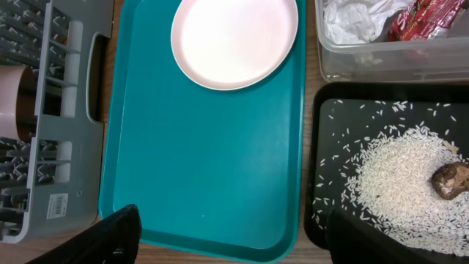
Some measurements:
- Tell me the along-axis distance from the gripper's tips to the black tray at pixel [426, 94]. Give it in meters.
- 0.193 metres
- How far are the tips of the gripper jaws from the red wrapper in meters?
- 0.329 metres
- Where does the black tray sit, left or right, with respect to the gripper?
- right
